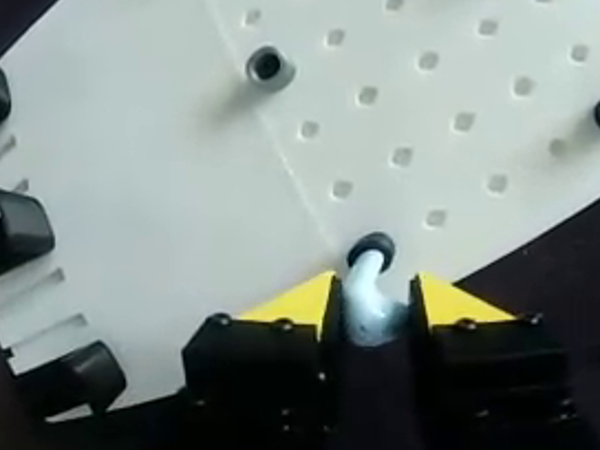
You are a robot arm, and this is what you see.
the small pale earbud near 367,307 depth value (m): 0.103
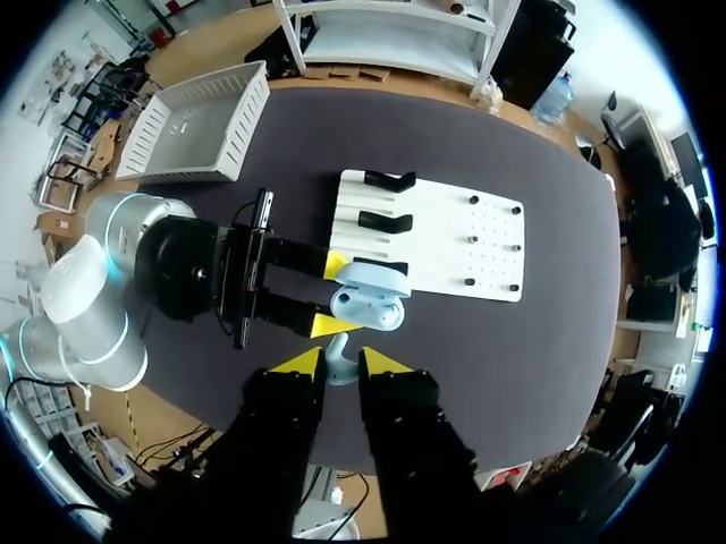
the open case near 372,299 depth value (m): 0.155
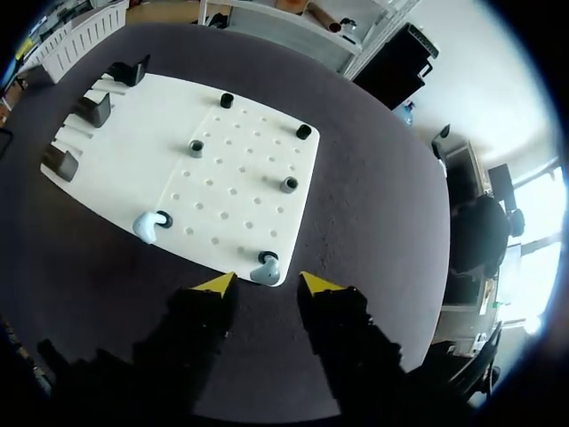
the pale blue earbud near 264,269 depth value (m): 0.105
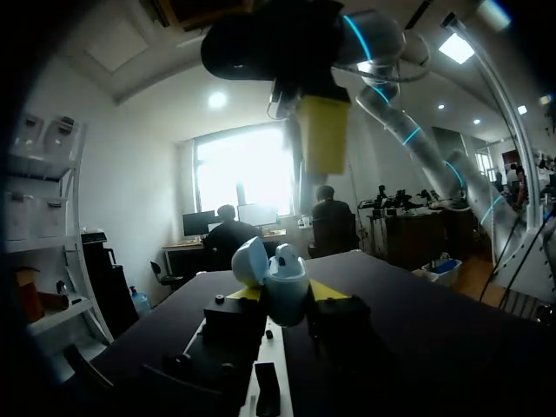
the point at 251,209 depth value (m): 2.474
